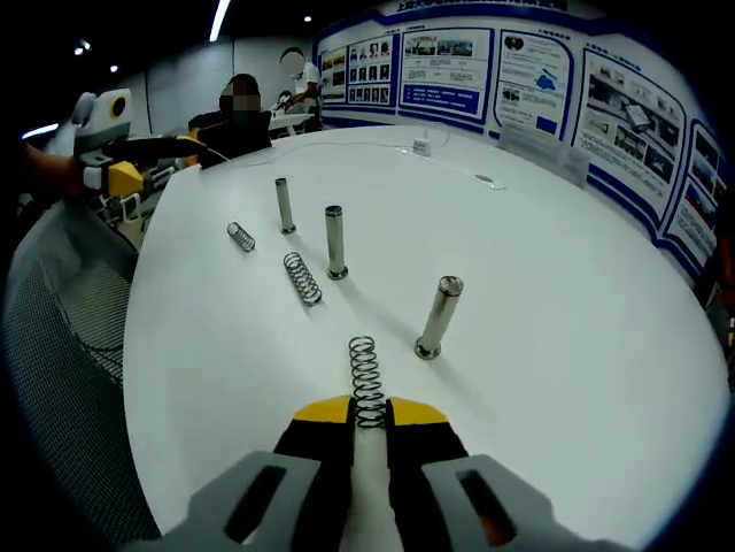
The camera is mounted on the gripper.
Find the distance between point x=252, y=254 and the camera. The camera is 21.3 centimeters from point x=252, y=254.
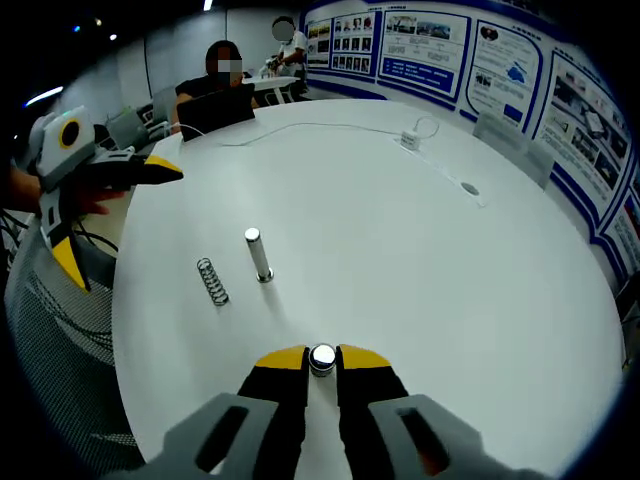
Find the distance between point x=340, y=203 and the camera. The camera is 26.7 centimeters from point x=340, y=203.
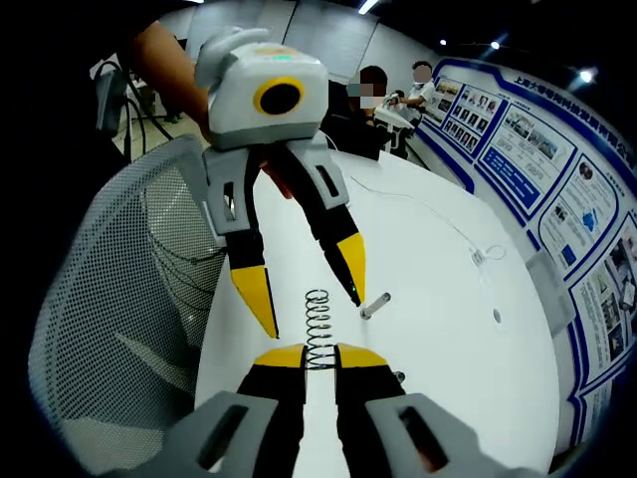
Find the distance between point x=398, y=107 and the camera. The camera is 221.5 centimeters from point x=398, y=107.
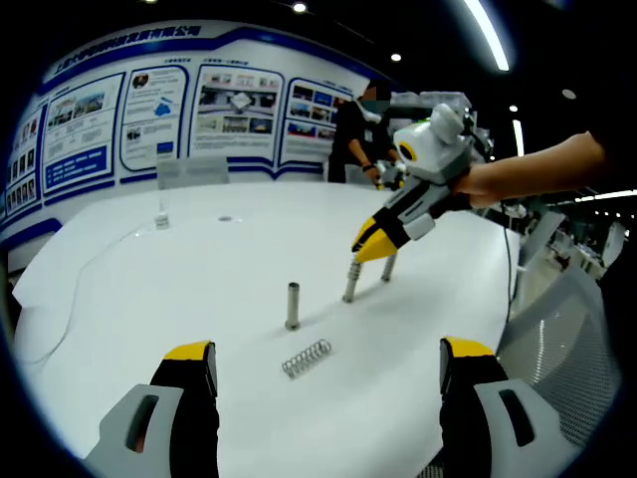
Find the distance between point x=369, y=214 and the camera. The camera is 72.6 centimeters from point x=369, y=214.
